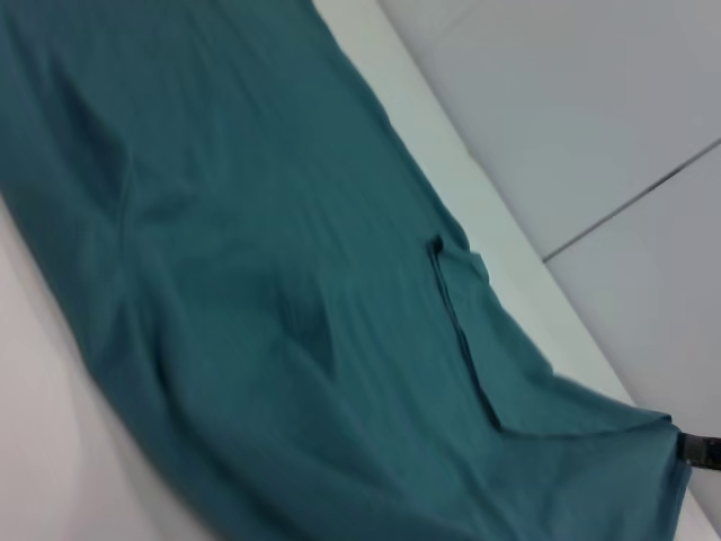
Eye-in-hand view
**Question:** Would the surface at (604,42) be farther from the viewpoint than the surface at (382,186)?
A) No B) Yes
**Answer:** B

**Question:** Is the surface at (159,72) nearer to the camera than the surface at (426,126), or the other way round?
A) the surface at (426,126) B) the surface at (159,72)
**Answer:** B

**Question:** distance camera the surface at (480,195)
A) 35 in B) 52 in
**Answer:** A

